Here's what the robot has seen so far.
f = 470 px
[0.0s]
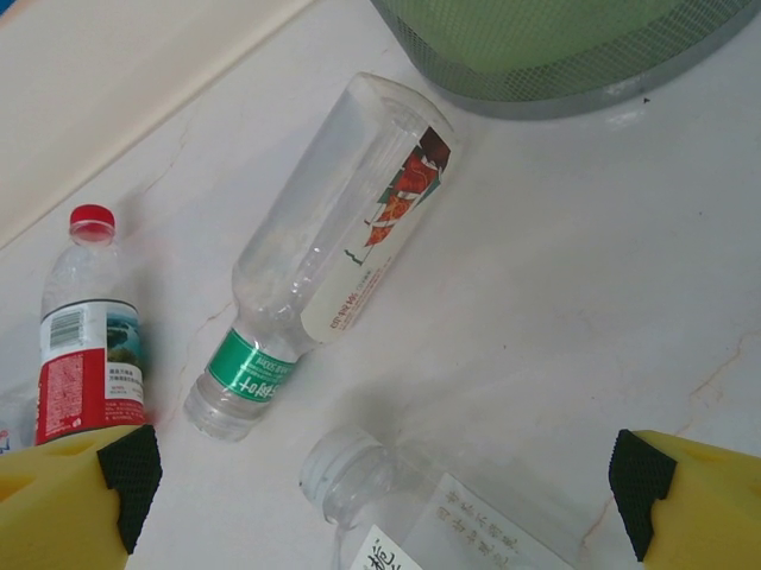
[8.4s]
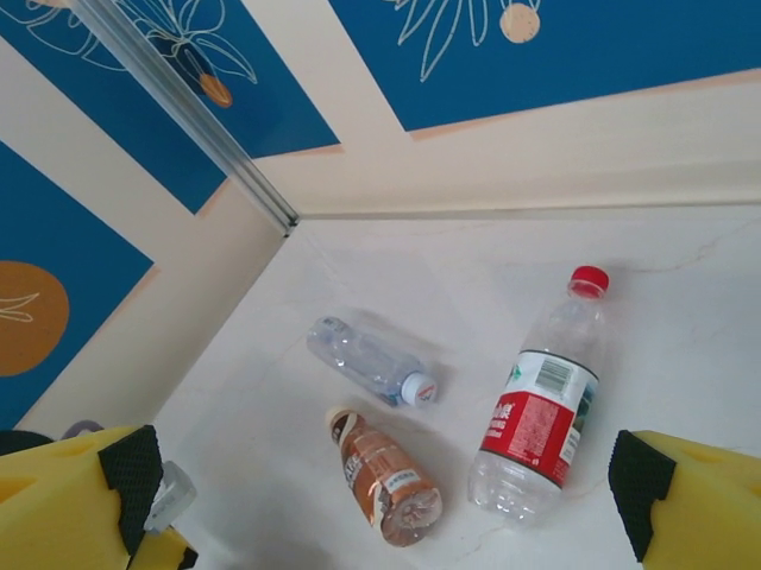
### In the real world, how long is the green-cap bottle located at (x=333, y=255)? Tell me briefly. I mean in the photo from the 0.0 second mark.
The length of the green-cap bottle located at (x=333, y=255) is about 202 millimeters.

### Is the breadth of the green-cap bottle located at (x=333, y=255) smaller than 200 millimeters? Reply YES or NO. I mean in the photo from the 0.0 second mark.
YES

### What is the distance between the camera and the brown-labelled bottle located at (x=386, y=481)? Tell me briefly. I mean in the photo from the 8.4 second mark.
The brown-labelled bottle located at (x=386, y=481) has a depth from the camera of 369 millimeters.

